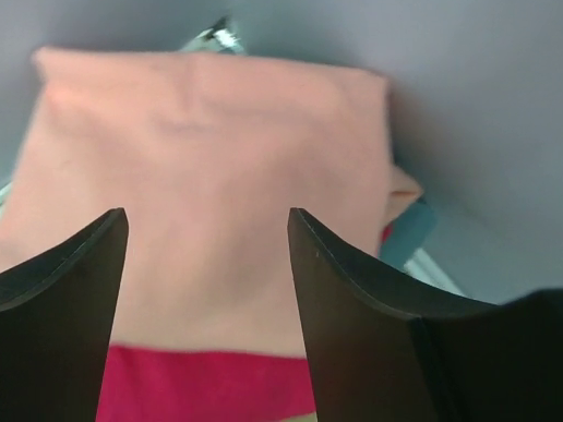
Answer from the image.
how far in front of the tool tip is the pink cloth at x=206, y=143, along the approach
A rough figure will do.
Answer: 11 cm.
